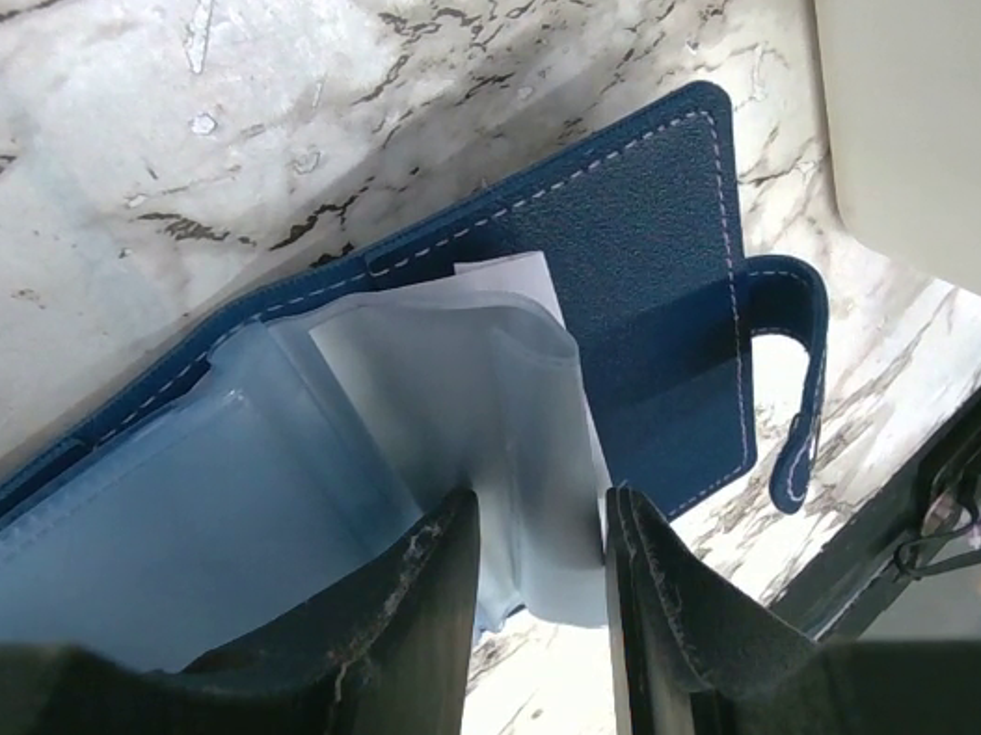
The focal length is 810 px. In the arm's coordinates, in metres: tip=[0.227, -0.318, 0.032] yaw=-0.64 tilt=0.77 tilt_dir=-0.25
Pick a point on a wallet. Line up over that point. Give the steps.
Wallet: at (618, 207)
Where the gripper would land: (546, 505)
Offset right in the image ≈ 0.015 m
Offset up in the image ≈ 0.054 m
Image right, in the arm's axes = (cos(yaw), sin(yaw)) = (cos(-0.64), sin(-0.64)) = (0.802, -0.597)
Image up, in the arm's axes = (-sin(yaw), cos(yaw)) = (0.597, 0.802)
Move = offset right · image right + offset up · image up = 0.015 · (0.802, -0.597) + 0.054 · (0.597, 0.802) = (0.044, 0.034) m
Goal = tip + move = (0.227, -0.318) + (0.044, 0.034) = (0.271, -0.284) m
Distance to move = √(0.044² + 0.034²) = 0.056 m
Already lined up (within 0.02 m)? 0.056 ≥ 0.02, so no
